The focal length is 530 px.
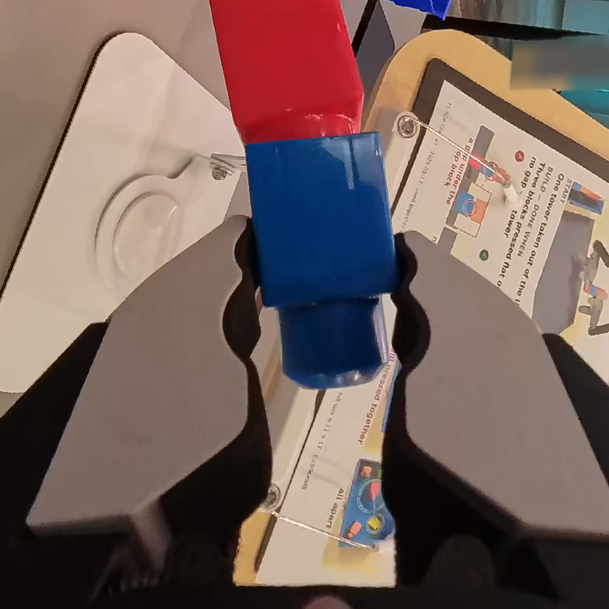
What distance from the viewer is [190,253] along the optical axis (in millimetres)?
113

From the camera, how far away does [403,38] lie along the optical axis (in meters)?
0.661

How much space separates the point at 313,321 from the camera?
119mm

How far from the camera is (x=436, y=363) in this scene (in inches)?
3.41

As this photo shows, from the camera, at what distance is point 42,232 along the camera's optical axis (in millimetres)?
301

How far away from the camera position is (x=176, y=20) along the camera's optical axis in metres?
0.331

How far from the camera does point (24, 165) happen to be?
0.918 ft

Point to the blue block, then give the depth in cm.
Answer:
(321,219), 11.6 cm

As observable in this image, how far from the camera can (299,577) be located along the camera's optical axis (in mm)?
285

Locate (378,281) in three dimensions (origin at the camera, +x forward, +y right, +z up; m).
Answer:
(0.116, 0.017, 0.006)
